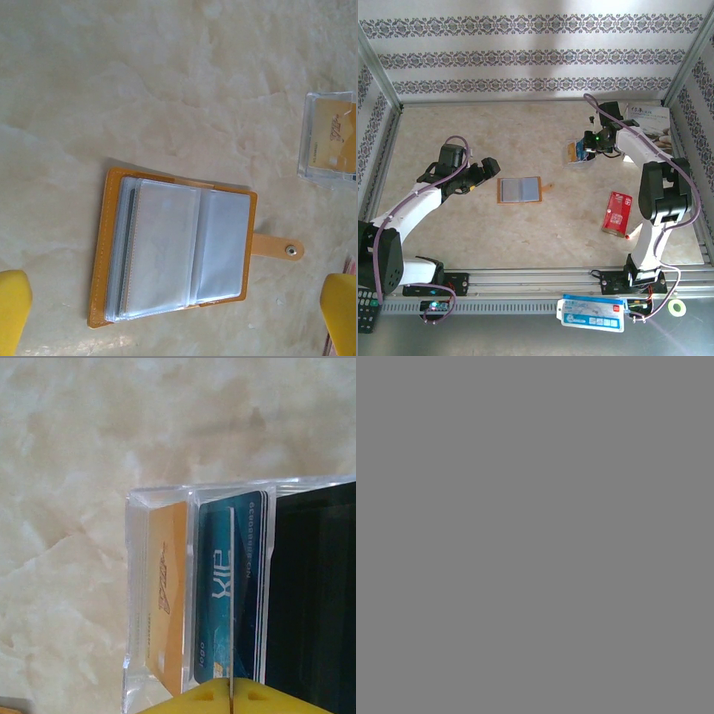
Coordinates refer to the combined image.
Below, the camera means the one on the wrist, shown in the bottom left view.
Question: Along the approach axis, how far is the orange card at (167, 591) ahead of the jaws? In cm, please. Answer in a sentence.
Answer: Depth-wise, along the approach, the orange card at (167, 591) lies in front of the fingers by 6.9 centimetres.

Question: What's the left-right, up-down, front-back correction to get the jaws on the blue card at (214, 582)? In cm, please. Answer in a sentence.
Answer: In the end effector's own frame, reaching the blue card at (214, 582) takes a move of 0.6 centimetres to the left, 0.4 centimetres up and 5.9 centimetres forward.

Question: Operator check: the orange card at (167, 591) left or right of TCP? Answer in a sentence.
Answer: To grasp the orange card at (167, 591), the jaws have to slide left.

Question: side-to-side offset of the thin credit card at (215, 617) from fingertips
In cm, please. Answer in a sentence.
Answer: To be in line with the thin credit card at (215, 617), the fingertips should slide 0.5 centimetres to the left.

